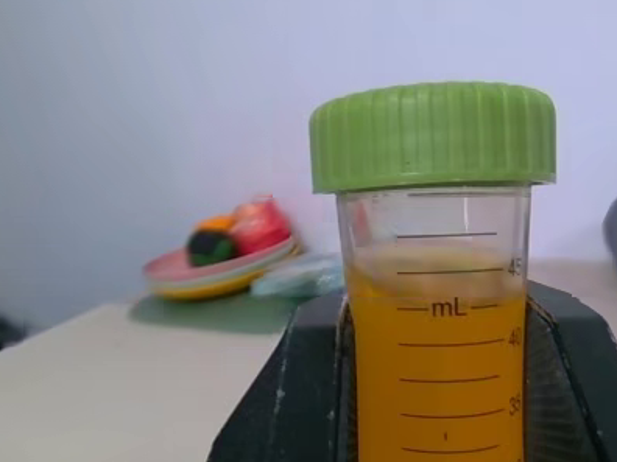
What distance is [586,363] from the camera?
0.069m

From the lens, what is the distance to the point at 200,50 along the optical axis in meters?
0.826

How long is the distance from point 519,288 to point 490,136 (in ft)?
0.073

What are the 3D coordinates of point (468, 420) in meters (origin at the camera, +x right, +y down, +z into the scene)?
(0.021, 0.025, 0.077)

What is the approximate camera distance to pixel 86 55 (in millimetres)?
954

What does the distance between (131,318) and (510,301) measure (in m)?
0.747

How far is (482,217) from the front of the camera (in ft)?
0.245

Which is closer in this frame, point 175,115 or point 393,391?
point 393,391

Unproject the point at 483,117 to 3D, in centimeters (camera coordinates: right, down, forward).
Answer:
(2.0, -1.3, 7.0)

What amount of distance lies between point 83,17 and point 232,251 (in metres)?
0.427

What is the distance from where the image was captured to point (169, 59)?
2.826ft

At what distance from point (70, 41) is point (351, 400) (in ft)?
3.287

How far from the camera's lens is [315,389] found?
0.230ft

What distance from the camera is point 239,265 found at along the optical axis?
73.0 cm

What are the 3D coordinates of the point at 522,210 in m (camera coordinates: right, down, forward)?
(0.028, -0.003, 0.078)

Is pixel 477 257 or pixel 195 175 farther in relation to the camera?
pixel 195 175

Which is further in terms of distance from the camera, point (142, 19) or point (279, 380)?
point (142, 19)

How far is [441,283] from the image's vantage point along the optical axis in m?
0.076

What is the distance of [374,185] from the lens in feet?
0.245

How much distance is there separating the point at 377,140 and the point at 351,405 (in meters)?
0.032

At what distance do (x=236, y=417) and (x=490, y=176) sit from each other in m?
0.040
